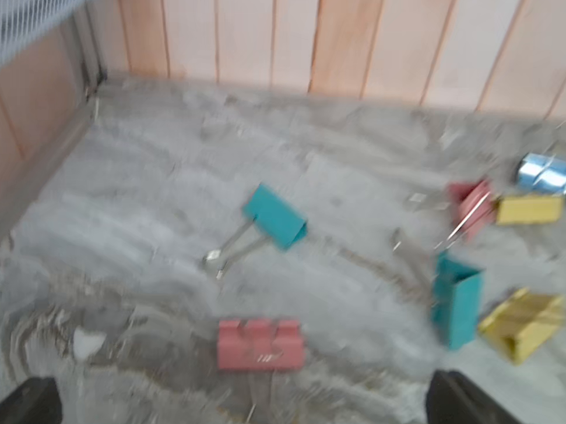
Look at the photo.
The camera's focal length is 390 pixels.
Distance from the jaw tips to the pink clip at (259, 345) along the approach axis? Tell me briefly. Roughly 10.0 centimetres ahead of the tips.
How big is the sideways gap from the hand to the pink clip at (259, 345), and which way? Tell me briefly. Something like 0.9 centimetres to the right.
